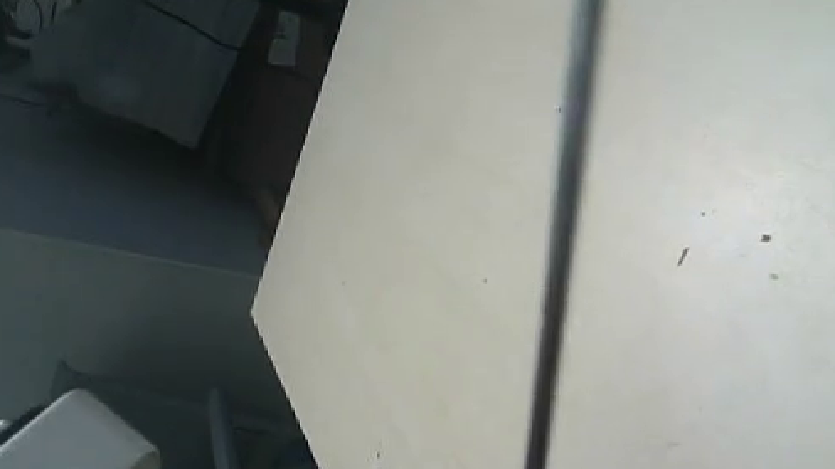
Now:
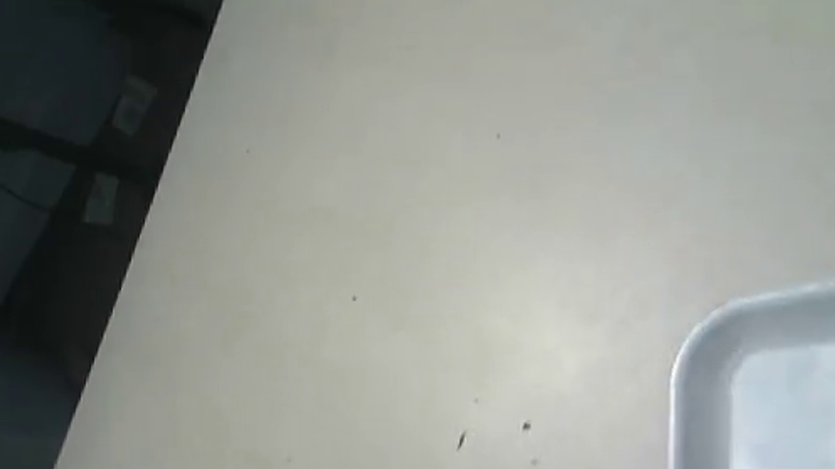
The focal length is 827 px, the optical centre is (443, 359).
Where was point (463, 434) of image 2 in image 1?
[686, 250]
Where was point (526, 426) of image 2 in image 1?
[765, 238]
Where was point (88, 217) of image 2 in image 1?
[273, 58]
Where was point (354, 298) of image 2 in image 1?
[560, 109]
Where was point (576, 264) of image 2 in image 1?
out of view
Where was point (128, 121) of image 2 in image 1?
out of view
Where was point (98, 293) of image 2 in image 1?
[284, 134]
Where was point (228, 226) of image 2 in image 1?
[420, 42]
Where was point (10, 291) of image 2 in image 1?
[206, 133]
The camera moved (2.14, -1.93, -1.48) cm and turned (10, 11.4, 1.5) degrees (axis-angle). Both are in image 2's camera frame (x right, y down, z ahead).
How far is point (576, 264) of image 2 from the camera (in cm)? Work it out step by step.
In image 1: out of view, so can't triangulate
Depth ≈ 36.0 cm
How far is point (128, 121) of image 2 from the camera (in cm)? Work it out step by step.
In image 1: out of view, so can't triangulate
Depth ≈ 171.8 cm
